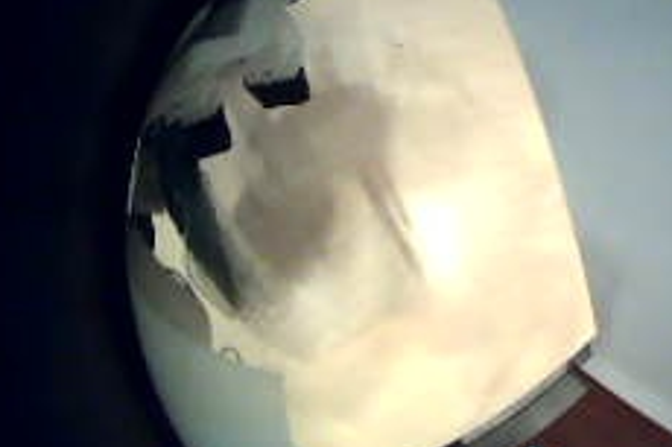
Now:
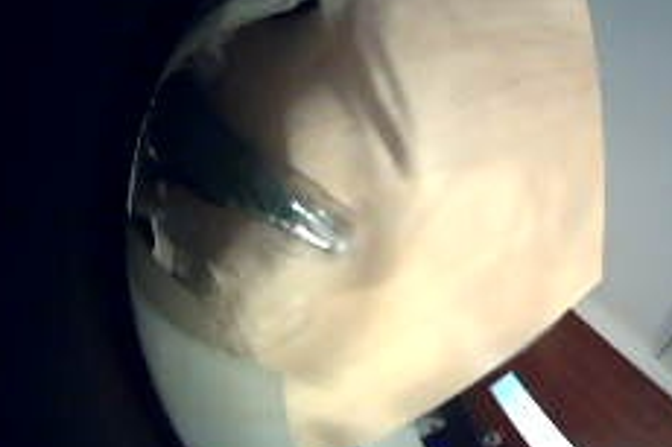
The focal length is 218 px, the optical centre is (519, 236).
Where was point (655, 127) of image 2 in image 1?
[648, 191]
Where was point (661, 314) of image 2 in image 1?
out of view
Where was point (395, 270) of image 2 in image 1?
[426, 309]
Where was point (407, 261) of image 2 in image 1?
[434, 304]
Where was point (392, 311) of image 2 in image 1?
[420, 339]
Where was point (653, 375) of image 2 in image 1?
out of view
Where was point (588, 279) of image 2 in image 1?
[581, 331]
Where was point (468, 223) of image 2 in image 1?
[474, 281]
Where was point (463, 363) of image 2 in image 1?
[470, 398]
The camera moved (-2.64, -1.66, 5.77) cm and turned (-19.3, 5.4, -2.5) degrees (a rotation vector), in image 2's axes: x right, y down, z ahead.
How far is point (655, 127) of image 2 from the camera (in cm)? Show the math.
Match in image 1: (648, 191)
Lens distortion: too large to triangulate
Estimated depth ≈ 48.7 cm
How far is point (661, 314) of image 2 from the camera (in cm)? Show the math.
Match in image 1: out of view, so can't triangulate
Estimated depth ≈ 87.3 cm
